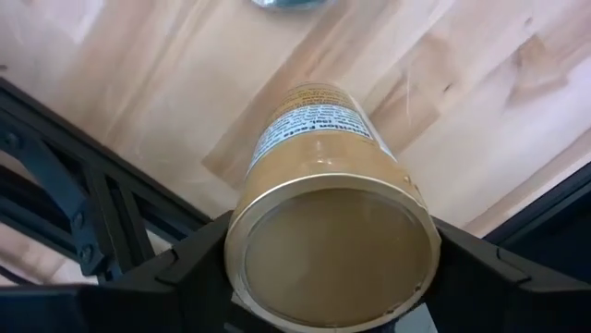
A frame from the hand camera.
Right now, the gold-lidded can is 3 centimetres from the gripper tips.
